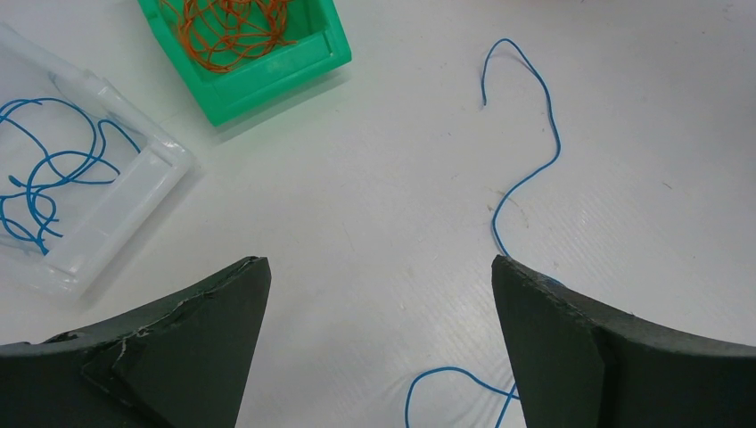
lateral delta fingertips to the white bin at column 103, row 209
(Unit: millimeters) Should be 177 millimetres left.
